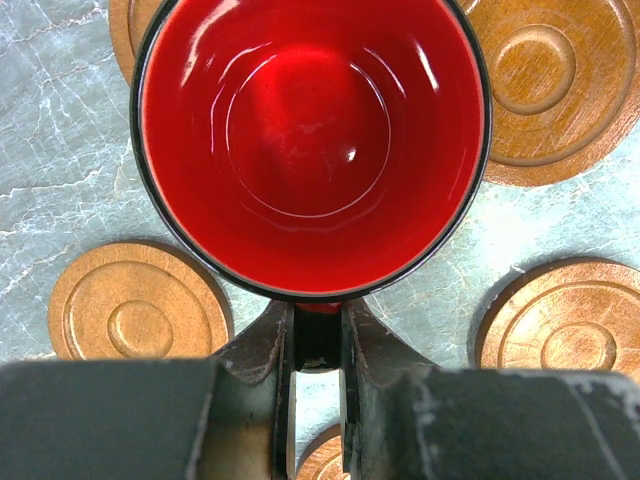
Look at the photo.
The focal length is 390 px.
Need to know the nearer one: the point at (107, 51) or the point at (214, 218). The point at (214, 218) is nearer the lens.
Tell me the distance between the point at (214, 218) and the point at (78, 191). Roughly 0.152 metres.
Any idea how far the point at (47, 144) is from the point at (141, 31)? Somewhere around 0.086 metres.
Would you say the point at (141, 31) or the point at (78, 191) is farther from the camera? It would be the point at (78, 191).
